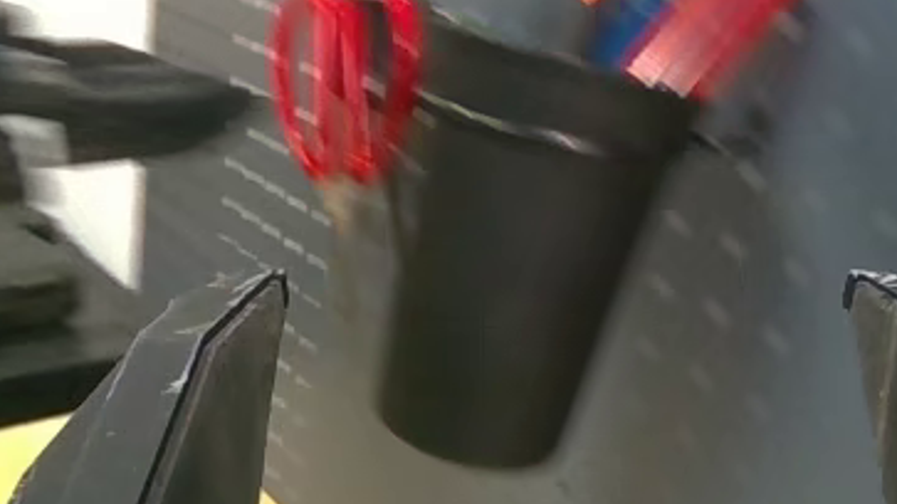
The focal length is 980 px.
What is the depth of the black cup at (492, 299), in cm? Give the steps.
True span ≈ 11.9 cm
Edges: (445, 458), (565, 61)
Span in pixels = √((565 - 445)² + (458 - 61)²) = 415 px
Distance = focal length × true span / span in pixels = 980 × 11.9 / 415 = 28.1 cm
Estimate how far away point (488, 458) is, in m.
0.286
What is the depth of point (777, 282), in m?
0.316
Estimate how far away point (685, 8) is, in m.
0.297
